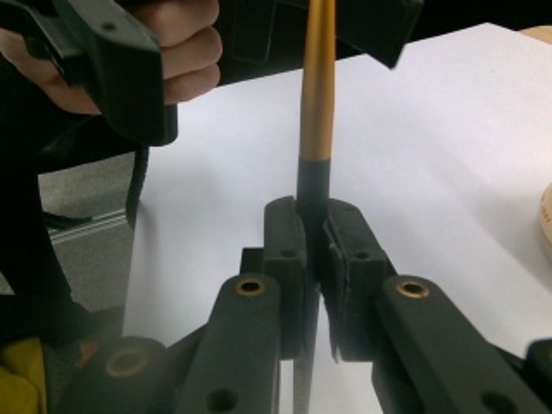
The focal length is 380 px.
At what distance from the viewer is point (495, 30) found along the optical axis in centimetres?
50.8

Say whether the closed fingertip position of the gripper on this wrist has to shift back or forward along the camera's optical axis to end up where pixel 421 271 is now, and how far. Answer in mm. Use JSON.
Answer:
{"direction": "forward", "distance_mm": 129}

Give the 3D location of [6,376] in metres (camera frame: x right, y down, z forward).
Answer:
(-0.219, 0.138, 0.299)

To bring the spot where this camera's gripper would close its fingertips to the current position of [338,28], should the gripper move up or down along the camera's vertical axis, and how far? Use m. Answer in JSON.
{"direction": "up", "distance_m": 0.077}

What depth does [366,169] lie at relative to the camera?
330mm

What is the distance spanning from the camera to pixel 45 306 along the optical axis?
14.38 inches

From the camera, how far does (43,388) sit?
0.962 ft

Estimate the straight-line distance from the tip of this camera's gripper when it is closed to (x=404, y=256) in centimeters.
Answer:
16.4

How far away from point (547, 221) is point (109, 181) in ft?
5.516

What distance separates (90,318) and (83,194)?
1.362 meters

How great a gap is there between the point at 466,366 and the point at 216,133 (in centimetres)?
39.5

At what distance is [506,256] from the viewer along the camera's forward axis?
0.241m

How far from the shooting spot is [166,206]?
336 mm

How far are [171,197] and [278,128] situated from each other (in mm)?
139

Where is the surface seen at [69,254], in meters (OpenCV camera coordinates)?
(-0.730, 0.168, 1.315)

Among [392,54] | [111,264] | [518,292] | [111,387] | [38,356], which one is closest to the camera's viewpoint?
[111,387]

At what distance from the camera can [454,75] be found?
43.4 centimetres

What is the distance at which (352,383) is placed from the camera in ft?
0.648

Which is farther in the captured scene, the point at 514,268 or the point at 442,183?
the point at 442,183

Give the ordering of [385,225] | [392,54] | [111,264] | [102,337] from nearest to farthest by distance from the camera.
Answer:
[392,54], [385,225], [102,337], [111,264]

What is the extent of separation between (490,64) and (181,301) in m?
0.434

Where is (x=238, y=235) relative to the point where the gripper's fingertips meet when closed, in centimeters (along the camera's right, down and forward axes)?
(-3.8, 1.4, 18.2)

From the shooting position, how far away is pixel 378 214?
0.287 meters

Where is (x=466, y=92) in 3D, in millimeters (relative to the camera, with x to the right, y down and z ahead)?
(205, -123, 400)

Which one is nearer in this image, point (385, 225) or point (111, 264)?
point (385, 225)

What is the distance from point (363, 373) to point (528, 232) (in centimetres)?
15.3

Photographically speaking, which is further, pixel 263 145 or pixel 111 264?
pixel 111 264
